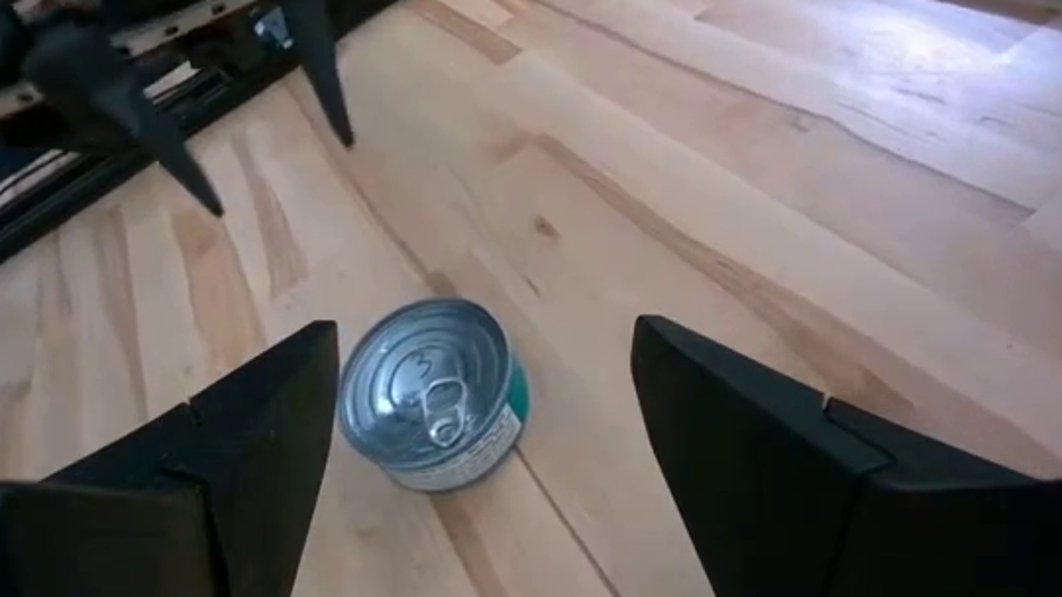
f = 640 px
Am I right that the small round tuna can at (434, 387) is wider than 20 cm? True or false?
False.

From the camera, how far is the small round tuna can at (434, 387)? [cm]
28.9 cm.

